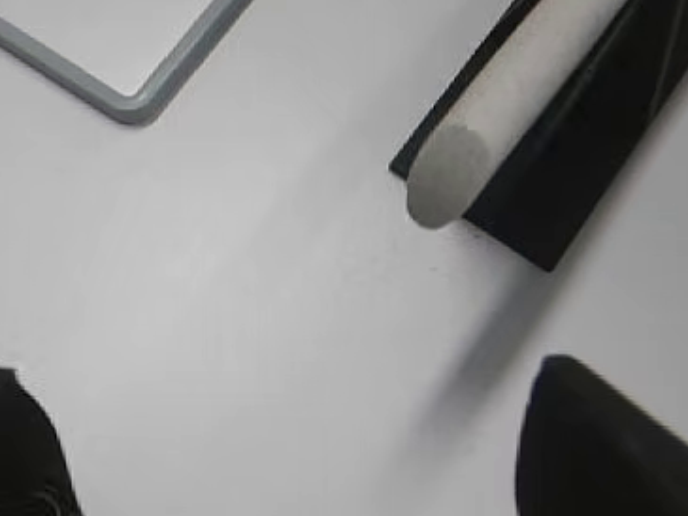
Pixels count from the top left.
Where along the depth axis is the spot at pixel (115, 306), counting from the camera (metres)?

0.361

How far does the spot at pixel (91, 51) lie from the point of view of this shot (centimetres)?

39.1

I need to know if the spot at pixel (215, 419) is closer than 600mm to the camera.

Yes

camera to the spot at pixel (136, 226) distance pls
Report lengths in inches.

14.7

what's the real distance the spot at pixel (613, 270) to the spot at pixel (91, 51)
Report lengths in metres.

0.235

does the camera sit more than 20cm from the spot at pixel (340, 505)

Yes

